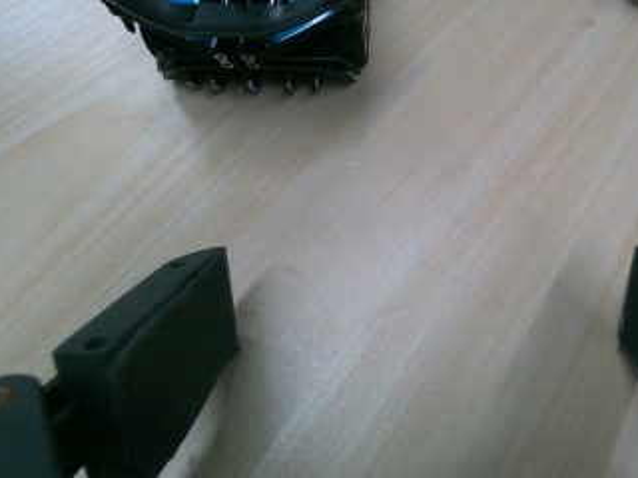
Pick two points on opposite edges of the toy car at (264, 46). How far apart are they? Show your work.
True size ≈ 6.3 cm
Edge pixels: (148, 46), (367, 46)
Size in the image = 367 − 148 = 219 px
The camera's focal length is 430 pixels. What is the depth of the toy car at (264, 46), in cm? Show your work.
Distance = focal length × true size ÷ size in the image = 430 × 6.3 ÷ 219 = 12.4 cm
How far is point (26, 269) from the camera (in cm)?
10.7
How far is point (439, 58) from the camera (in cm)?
14.4
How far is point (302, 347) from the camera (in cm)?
9.9
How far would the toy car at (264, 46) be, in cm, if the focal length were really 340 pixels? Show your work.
Distance = focal length × true size ÷ size in the image = 340 × 6.3 ÷ 219 = 9.8 cm
